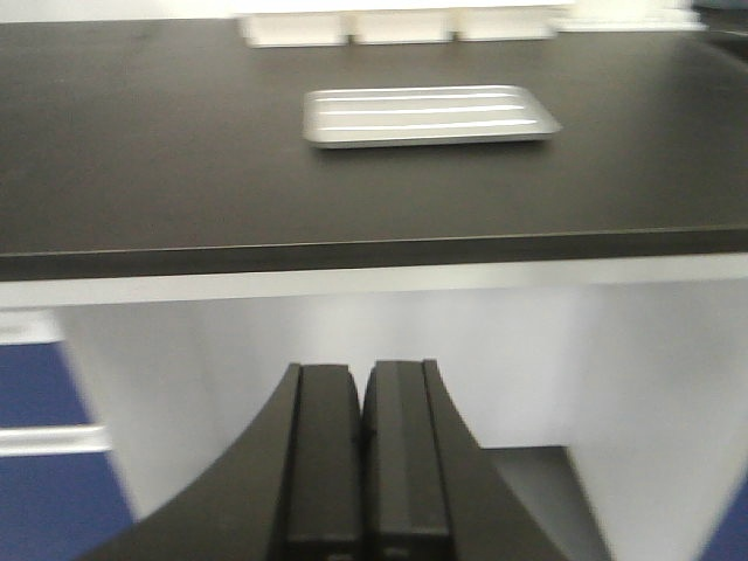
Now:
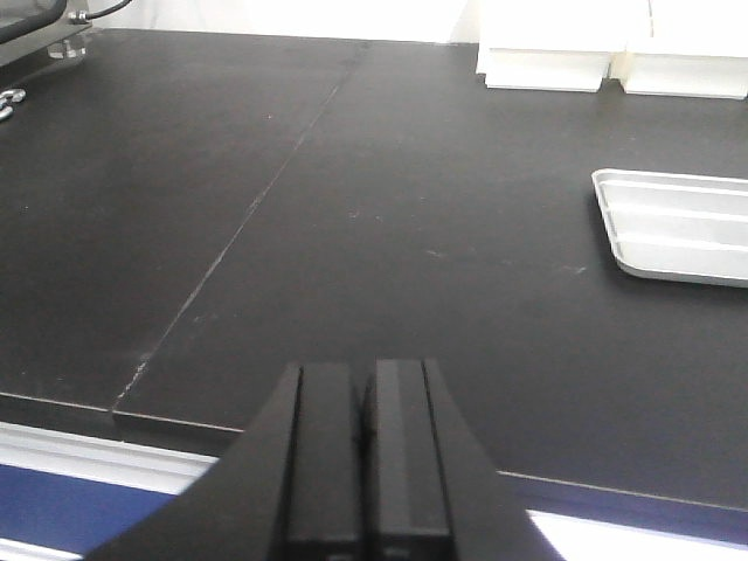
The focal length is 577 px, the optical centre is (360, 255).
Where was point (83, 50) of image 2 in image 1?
out of view
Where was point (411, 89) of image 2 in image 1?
[192, 52]
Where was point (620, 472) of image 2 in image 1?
[285, 240]
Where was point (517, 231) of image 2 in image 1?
[254, 133]
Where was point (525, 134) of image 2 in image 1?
[277, 76]
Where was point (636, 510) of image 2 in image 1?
[297, 260]
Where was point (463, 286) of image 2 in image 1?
[206, 167]
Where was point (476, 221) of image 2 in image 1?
[225, 130]
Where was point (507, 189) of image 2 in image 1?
[254, 110]
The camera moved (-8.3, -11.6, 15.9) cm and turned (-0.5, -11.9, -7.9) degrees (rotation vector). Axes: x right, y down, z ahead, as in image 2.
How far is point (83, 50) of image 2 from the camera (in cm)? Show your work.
Match in image 1: out of view, so can't triangulate
Depth by eye ≈ 84.7 cm
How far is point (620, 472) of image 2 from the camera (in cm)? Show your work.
Match in image 1: (285, 240)
Lens distortion: small
Without the rotation = (285, 240) rotated by (0.5, 11.9, 7.9) degrees = (408, 233)
Parallax in y = 233 - 472 = -239 px
Pixels from centre = 233 - 255 = -22 px
Depth = (focal length · move down - pixels from centre · move ahead) / parallax = (577 · (-11.6) - (-22) · 15.9) / (-239) = (-6693.2 - (-349.8)) / (-239) = -6343.4 / (-239) = 26.5 cm
